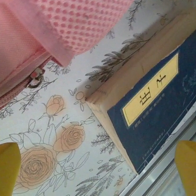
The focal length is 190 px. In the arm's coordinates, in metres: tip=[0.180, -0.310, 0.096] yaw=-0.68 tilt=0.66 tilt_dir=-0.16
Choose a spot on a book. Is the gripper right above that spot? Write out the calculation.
Book: pixel (163, 96)
Spot straight below the gripper: (44, 111)
Offset right in the picture: about 0.134 m
Offset up in the picture: about -0.001 m
Picture right, in the arm's axes = (cos(yaw), sin(yaw)) = (cos(-0.68), sin(-0.68)) = (0.778, -0.629)
Picture up, in the arm's axes = (-sin(yaw), cos(yaw)) = (0.629, 0.778)
Move = offset right * picture right + offset up * picture up = 0.134 * (0.778, -0.629) + (-0.001) * (0.629, 0.778) = (0.104, -0.085) m
Target = tip + move = (0.180, -0.310) + (0.104, -0.085) = (0.284, -0.395) m
Distance to move = sqrt(0.104^2 + (-0.085)^2) = 0.134 m
Lined up (within 0.02 m)? 0.134 >= 0.02, so no
